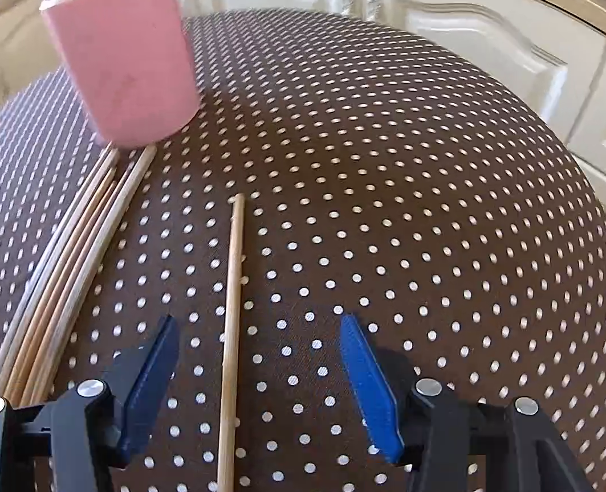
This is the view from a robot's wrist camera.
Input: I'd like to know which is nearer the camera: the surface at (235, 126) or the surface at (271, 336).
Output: the surface at (271, 336)
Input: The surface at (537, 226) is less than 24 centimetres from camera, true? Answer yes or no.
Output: yes
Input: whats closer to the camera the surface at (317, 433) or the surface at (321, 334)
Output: the surface at (317, 433)
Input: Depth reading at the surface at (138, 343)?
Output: 13.8 centimetres
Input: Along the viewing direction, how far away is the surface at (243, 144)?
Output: 20.5 centimetres
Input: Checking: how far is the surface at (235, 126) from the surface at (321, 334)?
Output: 14.4 centimetres
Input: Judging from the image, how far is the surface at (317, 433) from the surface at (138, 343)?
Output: 8.4 centimetres
